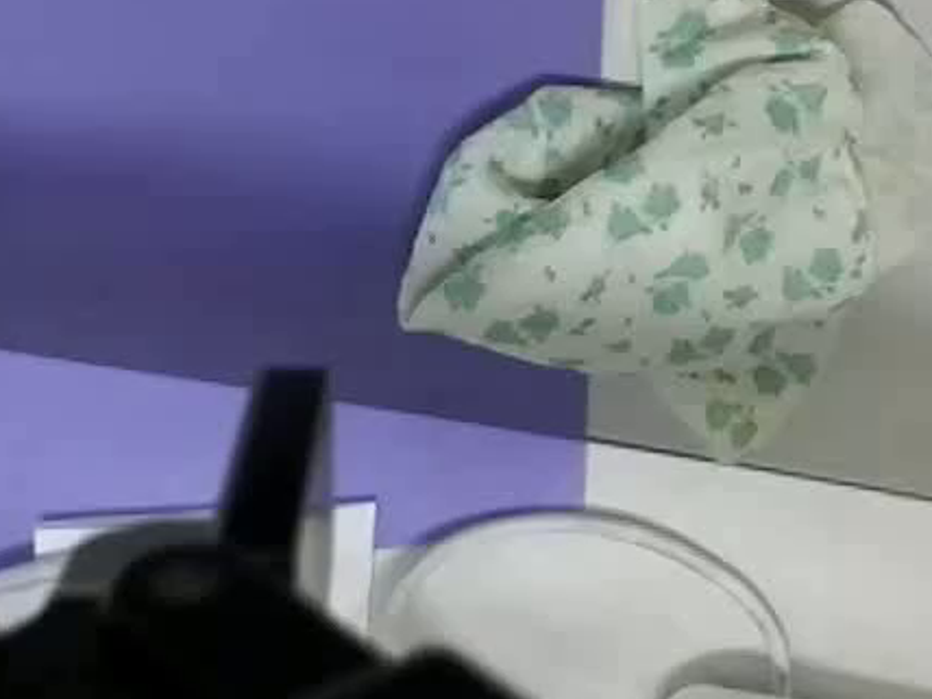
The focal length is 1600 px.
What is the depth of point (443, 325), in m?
0.568
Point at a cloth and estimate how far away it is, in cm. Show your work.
Location: (669, 212)
Endpoints: (557, 365), (840, 1)
Size in pixels = √((840 − 557)² + (365 − 1)²) = 461 px
Real size ≈ 17.1 cm
Distance = focal length × real size / size in pixels = 1600 × 17.1 / 461 = 59.3 cm
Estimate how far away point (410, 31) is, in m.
0.555
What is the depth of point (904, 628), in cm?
69.4
